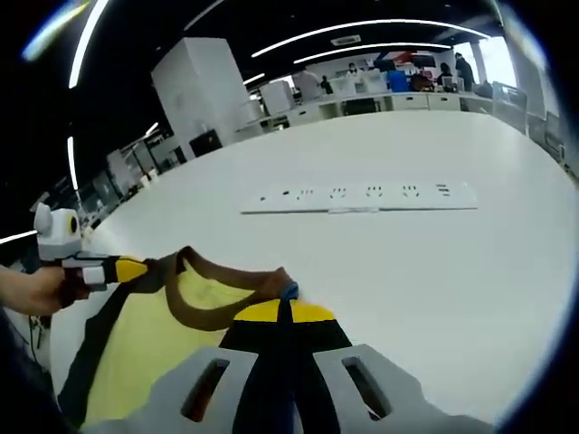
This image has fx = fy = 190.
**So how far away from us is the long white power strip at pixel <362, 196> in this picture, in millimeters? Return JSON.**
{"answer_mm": 197}

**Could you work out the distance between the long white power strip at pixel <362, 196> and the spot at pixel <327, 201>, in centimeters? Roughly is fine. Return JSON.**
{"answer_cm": 4}

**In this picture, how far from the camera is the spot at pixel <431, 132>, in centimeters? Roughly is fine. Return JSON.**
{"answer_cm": 29}

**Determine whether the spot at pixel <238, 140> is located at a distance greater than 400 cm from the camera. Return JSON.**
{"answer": false}

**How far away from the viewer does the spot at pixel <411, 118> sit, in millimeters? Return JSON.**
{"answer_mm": 408}

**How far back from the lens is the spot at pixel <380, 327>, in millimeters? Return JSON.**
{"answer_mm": 88}

